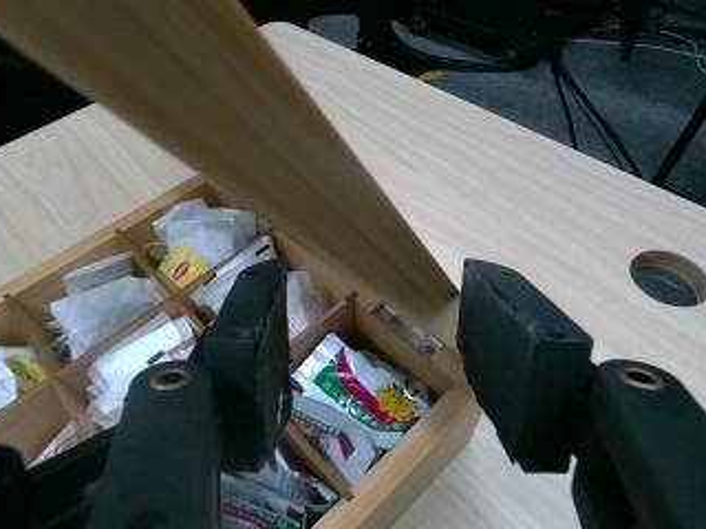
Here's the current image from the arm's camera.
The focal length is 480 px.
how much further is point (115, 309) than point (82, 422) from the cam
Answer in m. Estimated 0.043 m.
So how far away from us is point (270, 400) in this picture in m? Somewhere near 0.076 m.
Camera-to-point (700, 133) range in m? It's 1.417 m away.
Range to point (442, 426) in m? Around 0.205 m.
